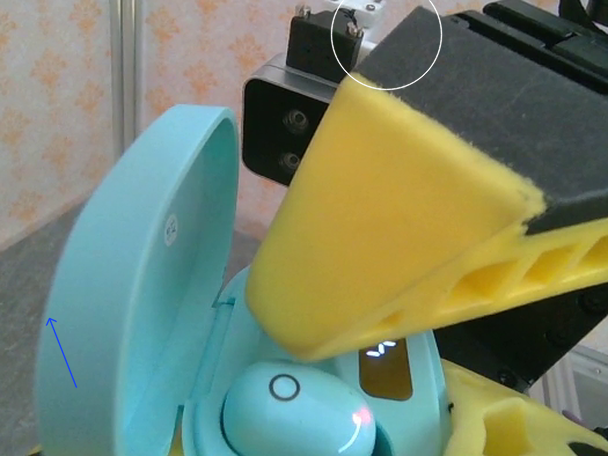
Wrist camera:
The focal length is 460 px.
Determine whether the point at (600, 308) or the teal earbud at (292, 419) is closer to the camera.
the teal earbud at (292, 419)
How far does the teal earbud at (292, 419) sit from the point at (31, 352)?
56.7 centimeters
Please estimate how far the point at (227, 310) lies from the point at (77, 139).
73.7 centimeters
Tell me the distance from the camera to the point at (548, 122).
6.2 centimeters
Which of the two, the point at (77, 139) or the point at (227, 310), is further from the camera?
the point at (77, 139)
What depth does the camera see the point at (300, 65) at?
15.5 centimeters
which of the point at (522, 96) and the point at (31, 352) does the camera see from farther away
the point at (31, 352)
